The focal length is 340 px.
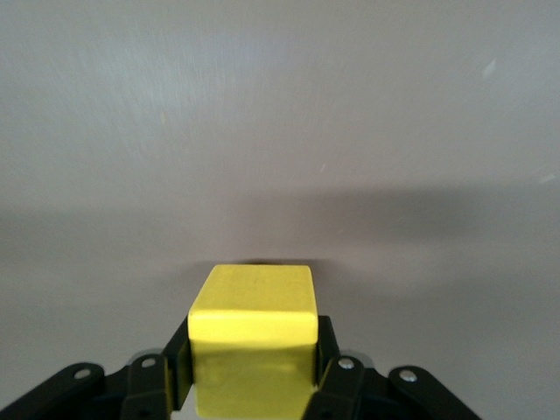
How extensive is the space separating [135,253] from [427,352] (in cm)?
18.2

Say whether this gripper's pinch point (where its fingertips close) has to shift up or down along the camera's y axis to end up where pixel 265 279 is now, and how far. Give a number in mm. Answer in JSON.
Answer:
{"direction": "up", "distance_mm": 28}

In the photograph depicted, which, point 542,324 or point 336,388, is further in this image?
point 542,324

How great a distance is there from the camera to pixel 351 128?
17.8 centimetres

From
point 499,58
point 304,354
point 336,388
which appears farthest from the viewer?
point 499,58

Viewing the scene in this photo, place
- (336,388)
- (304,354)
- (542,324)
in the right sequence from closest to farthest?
(336,388) < (304,354) < (542,324)

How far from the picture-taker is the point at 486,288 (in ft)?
0.627

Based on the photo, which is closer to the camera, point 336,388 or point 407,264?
point 336,388

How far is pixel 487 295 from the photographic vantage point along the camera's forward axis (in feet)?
0.629

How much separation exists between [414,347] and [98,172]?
209mm

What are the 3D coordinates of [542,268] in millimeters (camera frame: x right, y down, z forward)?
(145, 32, 187)

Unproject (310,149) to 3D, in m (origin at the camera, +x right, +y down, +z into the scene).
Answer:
(0.015, -0.033, 0.181)

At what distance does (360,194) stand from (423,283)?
0.209ft

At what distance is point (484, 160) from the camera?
17.8 cm

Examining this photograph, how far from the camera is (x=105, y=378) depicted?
114 millimetres

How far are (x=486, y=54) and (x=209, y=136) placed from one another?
148 millimetres

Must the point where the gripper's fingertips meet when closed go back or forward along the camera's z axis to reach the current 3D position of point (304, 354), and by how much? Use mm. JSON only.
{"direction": "back", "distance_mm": 36}

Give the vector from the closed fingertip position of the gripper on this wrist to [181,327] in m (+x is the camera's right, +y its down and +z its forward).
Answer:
(-0.032, -0.011, -0.022)

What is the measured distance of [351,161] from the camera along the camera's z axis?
0.596 feet

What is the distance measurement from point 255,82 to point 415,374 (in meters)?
0.149

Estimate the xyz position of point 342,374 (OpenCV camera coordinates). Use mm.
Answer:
(20, 53, 109)

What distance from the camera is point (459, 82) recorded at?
172 millimetres

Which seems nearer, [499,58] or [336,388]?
[336,388]

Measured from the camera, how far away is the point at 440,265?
0.623 feet

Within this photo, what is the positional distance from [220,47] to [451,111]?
0.406 ft

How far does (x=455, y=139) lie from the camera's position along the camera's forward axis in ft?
0.581

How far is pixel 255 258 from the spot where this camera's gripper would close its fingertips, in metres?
0.045
